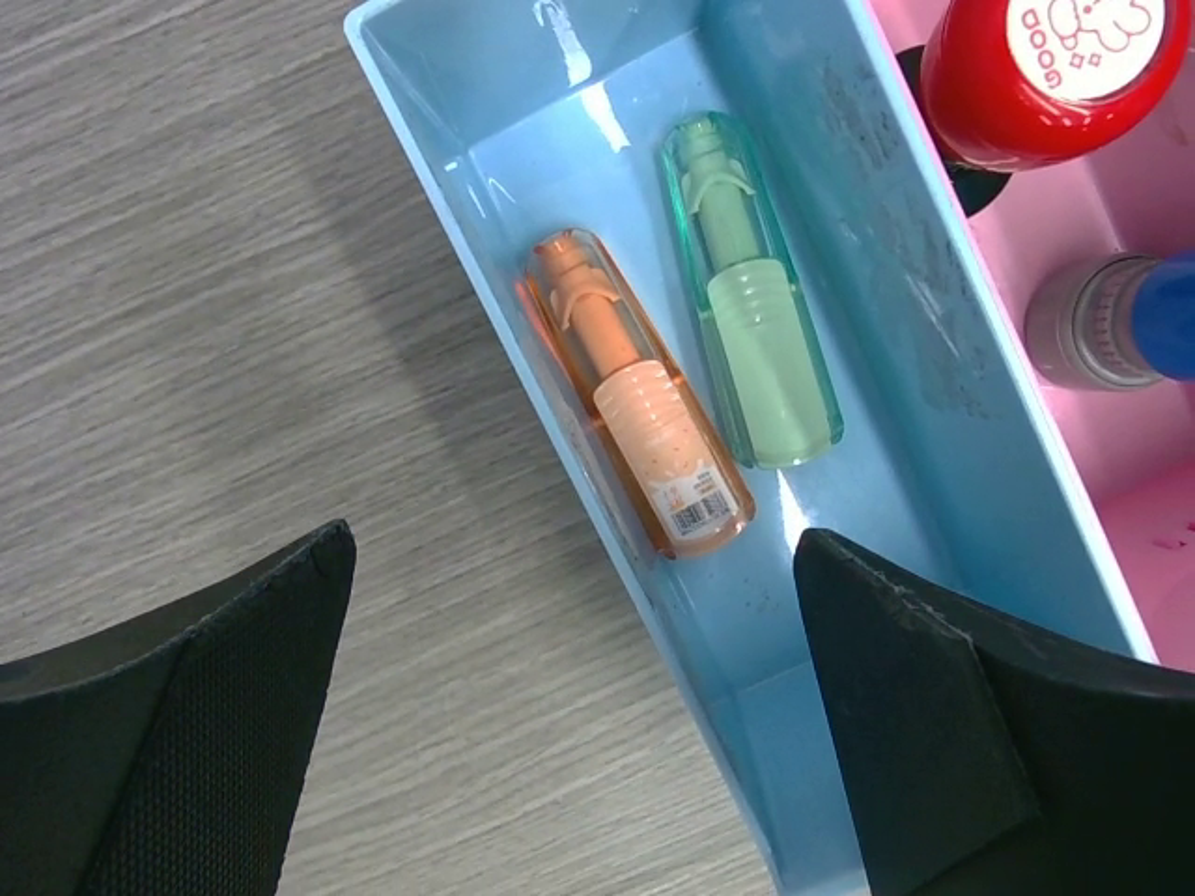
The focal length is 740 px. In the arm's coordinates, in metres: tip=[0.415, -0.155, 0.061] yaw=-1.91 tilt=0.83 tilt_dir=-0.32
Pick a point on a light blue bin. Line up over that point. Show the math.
Light blue bin: at (529, 111)
Going straight down, the gripper lands at: (587, 514)
Gap right in the picture ≈ -0.014 m
Gap up in the picture ≈ 0.101 m
Picture right, in the arm's axes = (cos(yaw), sin(yaw)) = (cos(-1.91), sin(-1.91)) = (-0.333, -0.943)
Picture up, in the arm's axes = (-sin(yaw), cos(yaw)) = (0.943, -0.333)
Move = gap right · picture right + gap up · picture up = -0.014 · (-0.333, -0.943) + 0.101 · (0.943, -0.333) = (0.100, -0.020) m
Target = tip + move = (0.415, -0.155) + (0.100, -0.020) = (0.515, -0.175) m
Distance to move = √(0.100² + (-0.020)²) = 0.102 m
Already lined up (within 0.02 m)? 0.102 ≥ 0.02, so no
